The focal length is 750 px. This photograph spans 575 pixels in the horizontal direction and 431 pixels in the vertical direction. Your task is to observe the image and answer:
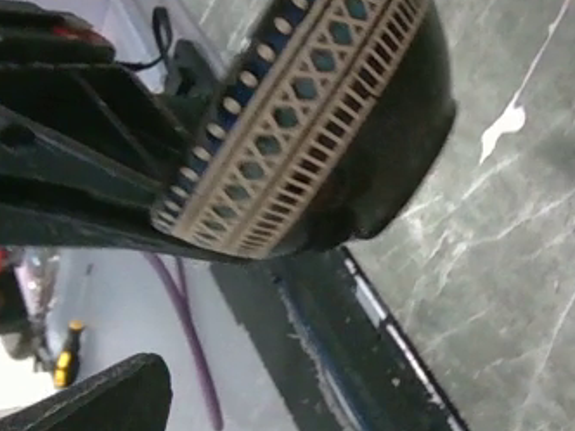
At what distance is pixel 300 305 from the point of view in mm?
477

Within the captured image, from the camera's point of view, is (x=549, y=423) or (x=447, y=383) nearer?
(x=549, y=423)

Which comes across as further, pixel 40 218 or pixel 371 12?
pixel 40 218

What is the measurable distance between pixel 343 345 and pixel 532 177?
0.556 ft

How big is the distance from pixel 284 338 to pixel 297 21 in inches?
13.06

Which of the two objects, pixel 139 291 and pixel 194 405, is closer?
pixel 194 405

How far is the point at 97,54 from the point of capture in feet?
0.89

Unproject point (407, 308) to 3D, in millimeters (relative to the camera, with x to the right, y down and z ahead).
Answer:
(64, 49, 390)

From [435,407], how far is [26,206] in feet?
0.73

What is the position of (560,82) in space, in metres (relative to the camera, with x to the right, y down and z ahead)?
(0.114, -0.056, 0.304)

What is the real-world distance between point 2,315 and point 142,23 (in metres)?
0.97

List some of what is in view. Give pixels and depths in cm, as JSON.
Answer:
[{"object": "bowl", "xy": [333, 89], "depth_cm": 19.0}]

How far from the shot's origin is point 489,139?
34.1 cm

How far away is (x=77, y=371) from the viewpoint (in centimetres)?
89.4

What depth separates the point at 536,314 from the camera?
31.2cm

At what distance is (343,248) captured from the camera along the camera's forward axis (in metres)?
0.44

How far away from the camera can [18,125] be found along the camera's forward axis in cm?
22.2

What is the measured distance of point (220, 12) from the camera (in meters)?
0.59
